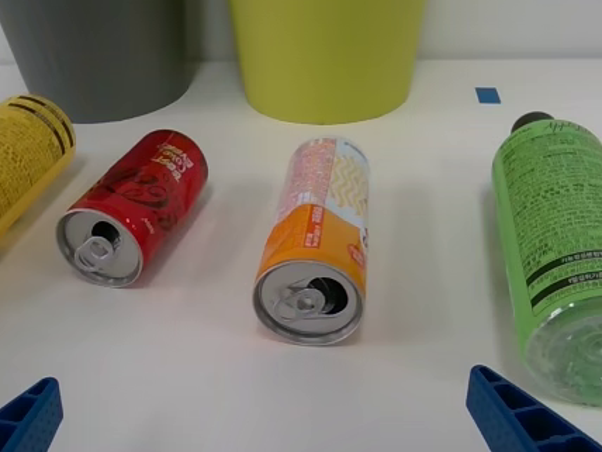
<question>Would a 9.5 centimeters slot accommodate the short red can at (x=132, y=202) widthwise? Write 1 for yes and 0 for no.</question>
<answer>1</answer>
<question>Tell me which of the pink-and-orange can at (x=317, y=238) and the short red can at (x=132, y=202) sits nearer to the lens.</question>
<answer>the pink-and-orange can</answer>
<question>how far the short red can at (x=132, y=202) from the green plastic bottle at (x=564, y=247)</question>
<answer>21.2 centimeters</answer>
